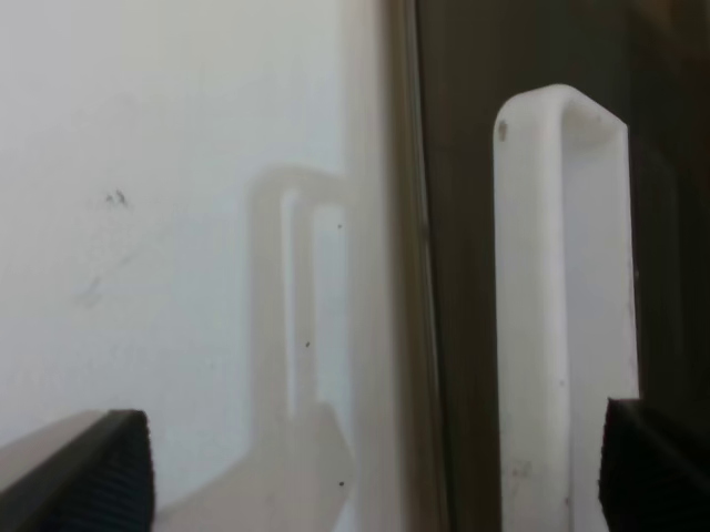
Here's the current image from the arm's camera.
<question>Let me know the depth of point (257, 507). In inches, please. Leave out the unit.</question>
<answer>3.3</answer>
